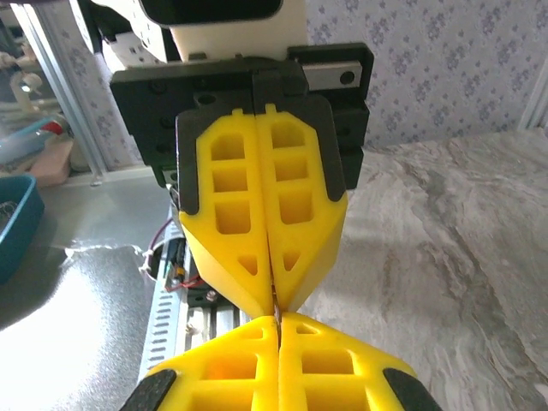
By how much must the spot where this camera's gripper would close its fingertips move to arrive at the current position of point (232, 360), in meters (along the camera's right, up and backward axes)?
(-0.010, 0.002, 0.021)

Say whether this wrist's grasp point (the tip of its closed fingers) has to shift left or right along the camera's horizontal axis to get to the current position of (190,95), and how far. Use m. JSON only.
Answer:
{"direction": "left", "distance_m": 0.033}

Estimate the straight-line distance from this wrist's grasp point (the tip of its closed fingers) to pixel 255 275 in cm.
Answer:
1.7

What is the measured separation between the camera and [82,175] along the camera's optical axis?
72.7 cm

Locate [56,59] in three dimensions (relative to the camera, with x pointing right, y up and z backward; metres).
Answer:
(-0.388, 0.261, -0.589)

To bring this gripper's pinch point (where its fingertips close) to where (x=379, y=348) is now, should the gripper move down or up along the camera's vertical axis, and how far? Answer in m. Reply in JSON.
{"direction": "down", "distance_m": 0.129}

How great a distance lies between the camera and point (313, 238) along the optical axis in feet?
0.314

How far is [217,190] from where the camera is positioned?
10.5 cm

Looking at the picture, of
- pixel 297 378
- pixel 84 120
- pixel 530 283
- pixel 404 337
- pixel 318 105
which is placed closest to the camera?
pixel 297 378

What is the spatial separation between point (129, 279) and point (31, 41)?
1.460ft

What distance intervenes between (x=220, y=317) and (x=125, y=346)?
0.390 feet

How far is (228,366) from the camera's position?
0.073 metres

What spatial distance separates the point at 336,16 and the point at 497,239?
477 millimetres

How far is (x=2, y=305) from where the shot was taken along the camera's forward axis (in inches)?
18.31

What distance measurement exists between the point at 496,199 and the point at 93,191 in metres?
0.759

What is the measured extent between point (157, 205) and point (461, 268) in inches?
20.28

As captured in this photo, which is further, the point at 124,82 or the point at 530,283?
the point at 530,283

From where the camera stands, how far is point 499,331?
1.267ft

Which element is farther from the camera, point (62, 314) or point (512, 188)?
point (512, 188)

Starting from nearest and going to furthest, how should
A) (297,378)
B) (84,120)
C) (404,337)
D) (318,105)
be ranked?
(297,378)
(318,105)
(404,337)
(84,120)

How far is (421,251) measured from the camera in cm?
49.3

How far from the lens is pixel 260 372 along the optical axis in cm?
6.3

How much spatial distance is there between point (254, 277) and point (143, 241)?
50.5 cm

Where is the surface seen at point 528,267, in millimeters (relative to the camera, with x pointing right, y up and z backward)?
(349, -85, -456)

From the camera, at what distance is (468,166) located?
25.99 inches

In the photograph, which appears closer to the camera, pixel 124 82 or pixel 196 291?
pixel 124 82

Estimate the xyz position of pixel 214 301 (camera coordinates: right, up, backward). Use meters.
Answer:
(-0.081, -0.128, -0.445)
